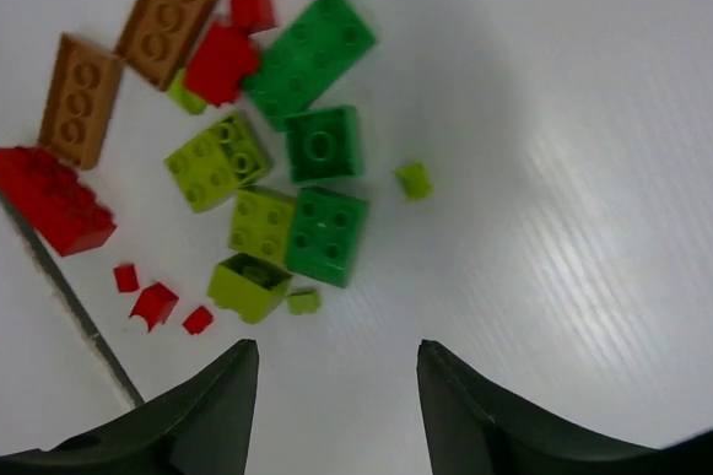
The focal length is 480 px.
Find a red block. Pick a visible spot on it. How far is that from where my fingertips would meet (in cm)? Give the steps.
Where the fingertips would meet: pixel (336, 352), depth ≈ 14.9 cm
Red block: pixel (39, 187), depth ≈ 25.8 cm
Ahead = object depth - fingertip depth = 25.8 - 14.9 = 10.9 cm
Right of the fingertips ≈ -16.2 cm
Down from the fingertips ≈ -7.3 cm
Distance = sqrt(ahead^2 + right^2 + down^2) = sqrt(10.9^2 + (-16.2)^2 + (-7.3)^2) = 20.8 cm
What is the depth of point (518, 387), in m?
0.248
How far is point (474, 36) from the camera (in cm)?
20.9
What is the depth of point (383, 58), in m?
0.221
